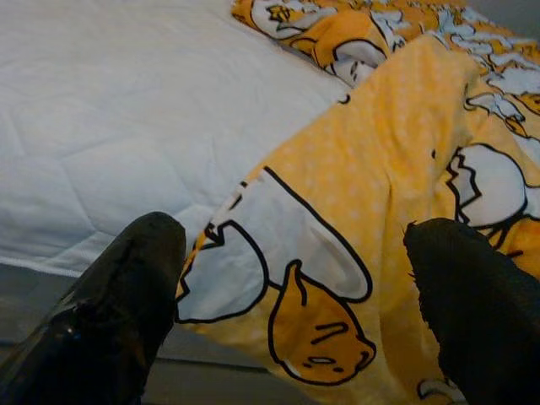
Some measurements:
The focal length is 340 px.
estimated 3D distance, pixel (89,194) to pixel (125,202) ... 0.038 m
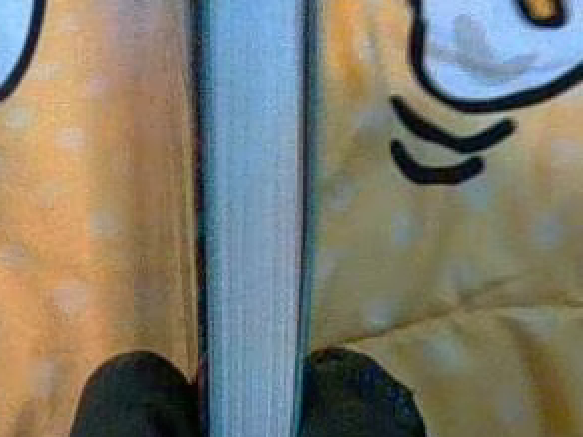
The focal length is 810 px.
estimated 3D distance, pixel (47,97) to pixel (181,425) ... 0.236 m
